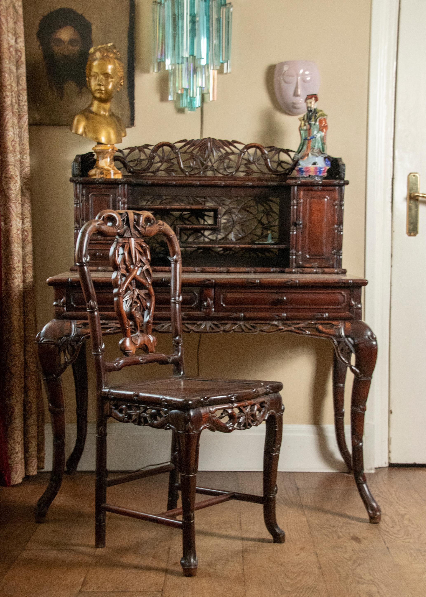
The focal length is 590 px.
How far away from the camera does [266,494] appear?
1844 millimetres

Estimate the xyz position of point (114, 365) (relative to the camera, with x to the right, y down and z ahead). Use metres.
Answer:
(-0.30, 0.20, 1.78)

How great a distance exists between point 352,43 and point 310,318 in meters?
1.27

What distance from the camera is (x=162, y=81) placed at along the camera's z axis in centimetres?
255

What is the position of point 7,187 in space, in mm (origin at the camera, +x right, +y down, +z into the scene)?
(-800, -433, 2297)

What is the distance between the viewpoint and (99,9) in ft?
8.21

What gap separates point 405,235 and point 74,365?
1.55 meters

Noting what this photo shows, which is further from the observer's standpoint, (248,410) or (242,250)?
(242,250)

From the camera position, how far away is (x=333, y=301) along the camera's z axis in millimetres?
2078

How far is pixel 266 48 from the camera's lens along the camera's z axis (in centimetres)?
253

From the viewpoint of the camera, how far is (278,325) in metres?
2.08

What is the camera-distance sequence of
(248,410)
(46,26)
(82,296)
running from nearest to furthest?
(248,410)
(82,296)
(46,26)

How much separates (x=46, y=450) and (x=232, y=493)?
3.48ft

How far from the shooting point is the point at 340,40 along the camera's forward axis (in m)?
2.53

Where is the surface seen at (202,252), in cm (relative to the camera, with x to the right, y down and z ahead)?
(-4, -20, 254)

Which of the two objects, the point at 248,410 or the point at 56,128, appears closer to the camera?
the point at 248,410

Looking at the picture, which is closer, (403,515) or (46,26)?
(403,515)

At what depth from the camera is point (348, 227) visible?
8.46 ft

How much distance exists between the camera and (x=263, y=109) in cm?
256

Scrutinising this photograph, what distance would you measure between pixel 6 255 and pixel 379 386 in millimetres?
1689

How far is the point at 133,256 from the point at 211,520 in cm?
96

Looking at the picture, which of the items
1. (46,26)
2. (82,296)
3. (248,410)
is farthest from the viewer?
(46,26)

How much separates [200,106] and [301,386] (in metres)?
1.31
